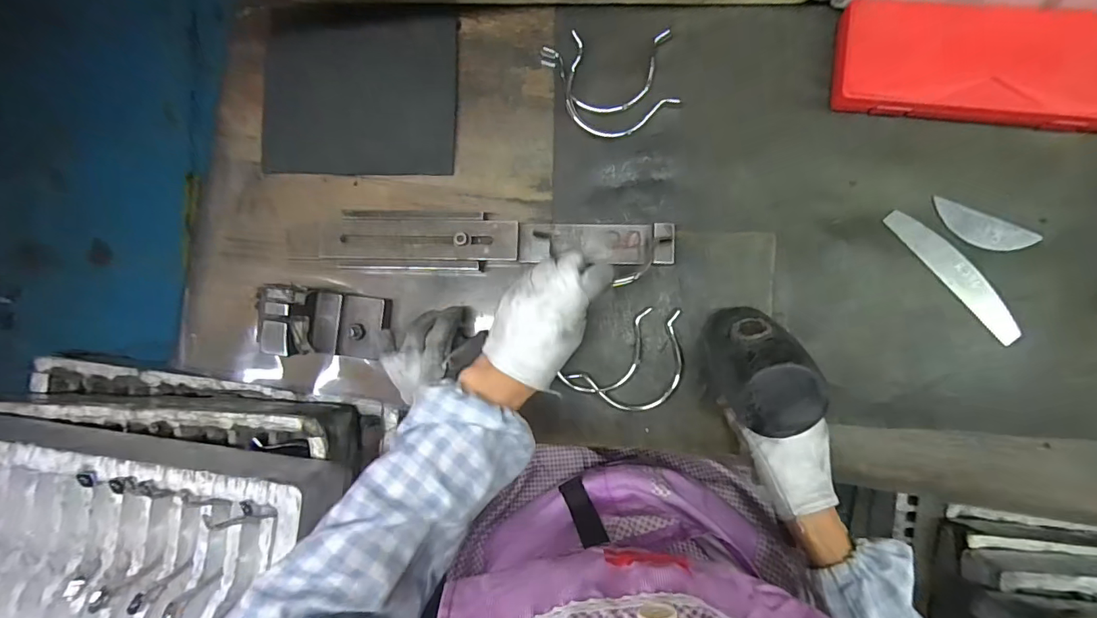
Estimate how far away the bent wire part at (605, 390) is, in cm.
46.1
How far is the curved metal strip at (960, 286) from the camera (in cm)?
44.2
